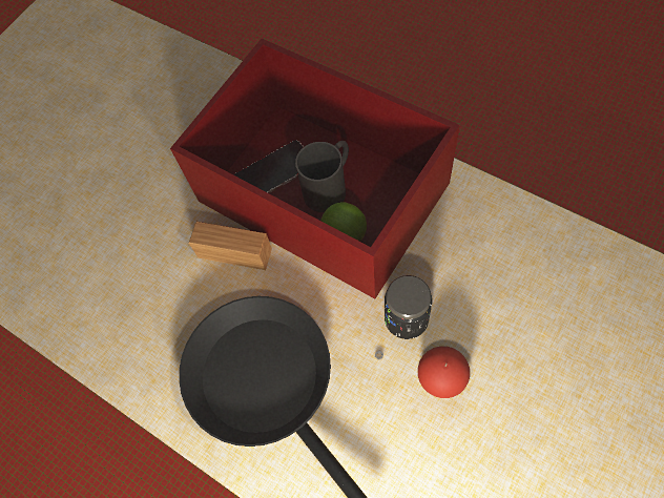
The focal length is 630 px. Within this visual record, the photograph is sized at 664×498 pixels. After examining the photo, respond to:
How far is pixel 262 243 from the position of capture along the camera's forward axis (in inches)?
41.11

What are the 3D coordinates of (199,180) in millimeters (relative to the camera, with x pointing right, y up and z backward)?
(-225, 116, -1059)

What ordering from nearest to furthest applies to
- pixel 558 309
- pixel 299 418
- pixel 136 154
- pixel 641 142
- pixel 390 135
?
pixel 299 418 → pixel 558 309 → pixel 390 135 → pixel 136 154 → pixel 641 142

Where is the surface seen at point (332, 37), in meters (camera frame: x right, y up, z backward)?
(0.001, 0.798, -2.400)

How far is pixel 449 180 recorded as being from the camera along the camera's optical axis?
3.674 feet

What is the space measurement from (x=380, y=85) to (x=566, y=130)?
0.655 metres

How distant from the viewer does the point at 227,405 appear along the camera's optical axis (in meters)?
0.989

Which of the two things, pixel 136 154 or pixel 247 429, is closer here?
pixel 247 429

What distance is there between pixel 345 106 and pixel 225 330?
438mm

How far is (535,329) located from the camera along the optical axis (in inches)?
39.73

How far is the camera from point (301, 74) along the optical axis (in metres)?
1.098

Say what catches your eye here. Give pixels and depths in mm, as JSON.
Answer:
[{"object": "mug", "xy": [320, 167], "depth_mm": 1134}, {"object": "block", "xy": [230, 245], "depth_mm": 1047}, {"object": "jar", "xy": [408, 307], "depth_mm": 928}, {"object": "phone", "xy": [273, 168], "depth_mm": 1168}]

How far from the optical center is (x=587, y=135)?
212.4 cm

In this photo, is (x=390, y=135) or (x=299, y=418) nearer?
(x=299, y=418)

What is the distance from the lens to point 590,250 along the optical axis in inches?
41.75

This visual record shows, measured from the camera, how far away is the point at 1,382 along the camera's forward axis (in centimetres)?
190.4

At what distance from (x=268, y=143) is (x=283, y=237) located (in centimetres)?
23.6

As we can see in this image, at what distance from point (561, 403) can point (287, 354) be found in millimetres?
430
